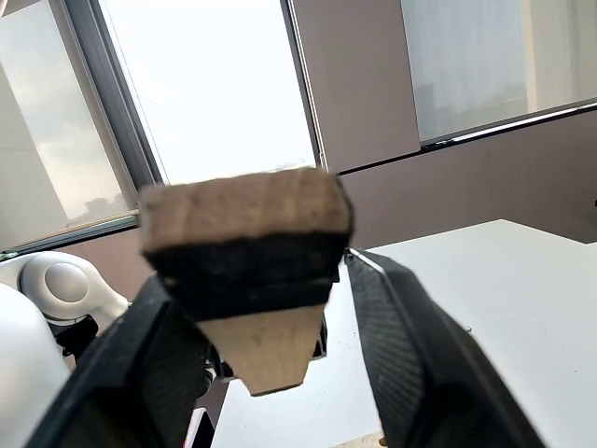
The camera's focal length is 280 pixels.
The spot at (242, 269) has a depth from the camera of 6.1 cm.
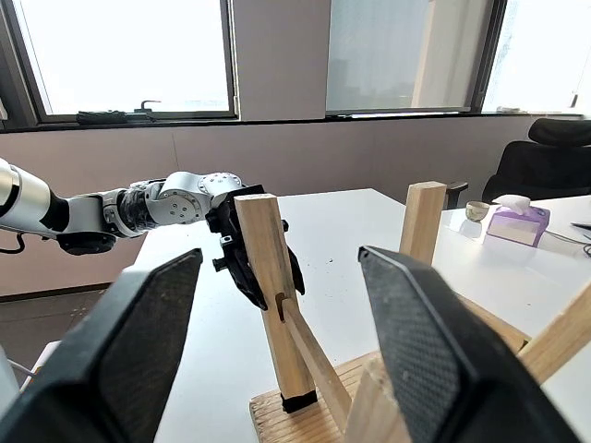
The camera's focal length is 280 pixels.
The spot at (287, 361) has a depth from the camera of 27.0 cm.
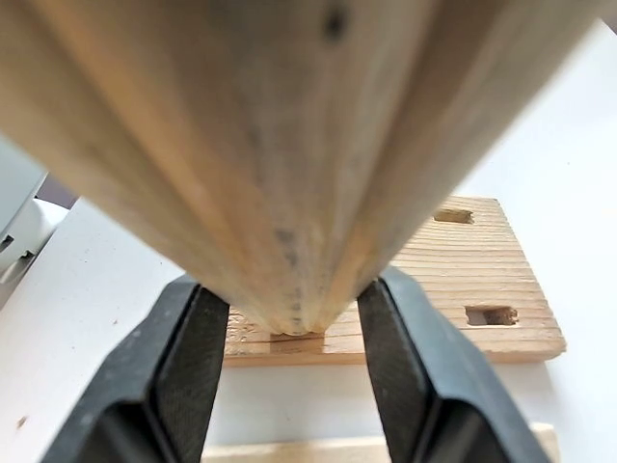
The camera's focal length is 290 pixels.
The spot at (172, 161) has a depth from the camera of 4.2 cm.
